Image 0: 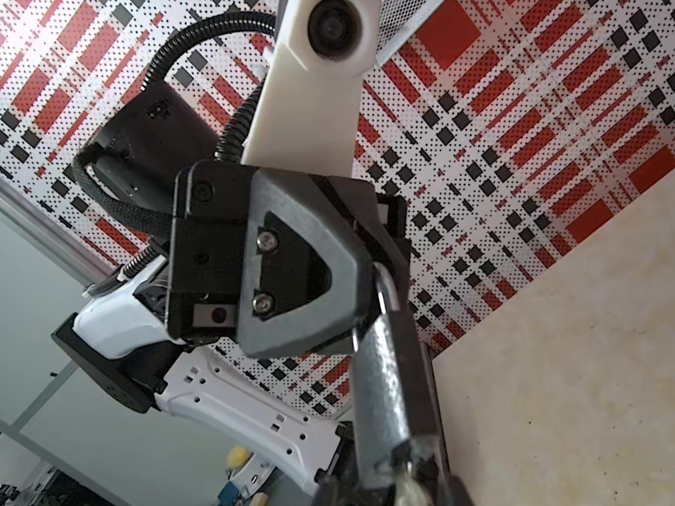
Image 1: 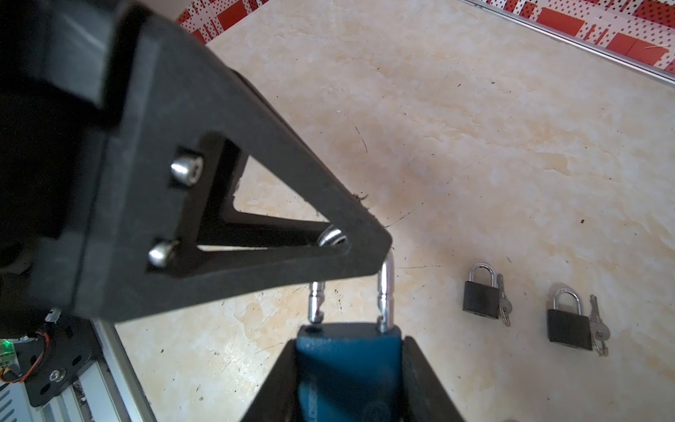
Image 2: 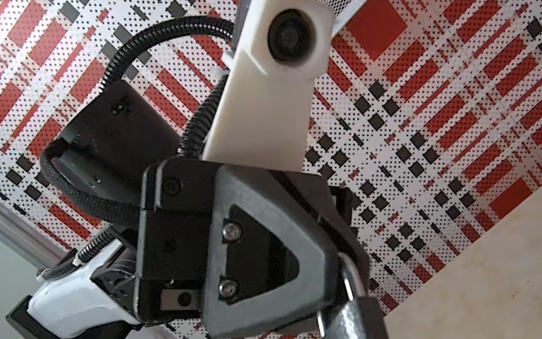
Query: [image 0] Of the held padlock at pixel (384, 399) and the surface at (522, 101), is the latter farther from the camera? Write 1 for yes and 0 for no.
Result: 1
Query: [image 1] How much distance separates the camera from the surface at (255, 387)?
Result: I'd estimate 26.0 cm.
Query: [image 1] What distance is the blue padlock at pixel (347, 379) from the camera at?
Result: Somewhere near 8.3 cm.
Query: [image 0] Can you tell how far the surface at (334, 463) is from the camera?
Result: Around 48.9 cm.
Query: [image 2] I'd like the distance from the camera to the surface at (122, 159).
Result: 25.6 cm from the camera.
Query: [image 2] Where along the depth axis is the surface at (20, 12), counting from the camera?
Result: Estimated at 70.8 cm.
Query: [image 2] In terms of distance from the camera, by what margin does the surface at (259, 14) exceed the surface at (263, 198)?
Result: Around 2.5 cm deeper.
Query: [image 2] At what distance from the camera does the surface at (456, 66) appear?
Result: Estimated at 66.5 cm.
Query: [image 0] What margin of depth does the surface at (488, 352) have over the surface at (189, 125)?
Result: Roughly 41.2 cm.
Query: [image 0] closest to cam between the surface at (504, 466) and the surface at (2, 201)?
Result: Going with the surface at (504, 466).
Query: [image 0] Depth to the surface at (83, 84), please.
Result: Roughly 70.3 cm from the viewpoint.
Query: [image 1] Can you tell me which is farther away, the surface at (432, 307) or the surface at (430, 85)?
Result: The surface at (430, 85) is more distant.
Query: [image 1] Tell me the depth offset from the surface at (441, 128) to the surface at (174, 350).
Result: Roughly -6.6 cm.
